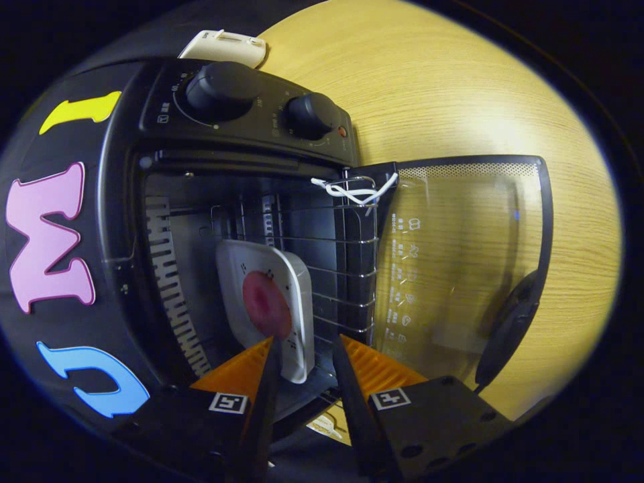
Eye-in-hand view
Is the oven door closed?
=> No, the oven door is open.
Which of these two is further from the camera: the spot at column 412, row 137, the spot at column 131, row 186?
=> the spot at column 412, row 137
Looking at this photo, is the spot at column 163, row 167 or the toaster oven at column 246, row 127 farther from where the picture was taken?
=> the toaster oven at column 246, row 127
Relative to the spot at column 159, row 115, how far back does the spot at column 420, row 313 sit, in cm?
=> 12.4 cm
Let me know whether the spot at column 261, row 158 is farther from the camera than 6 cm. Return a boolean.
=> true
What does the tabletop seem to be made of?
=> It seems to be made of light-coloured wood or a wood-look material.
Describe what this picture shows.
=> A gripper with orange fingers reaches toward a white dish with a round pinkish-red item on it, inside a black toaster oven with its door open.
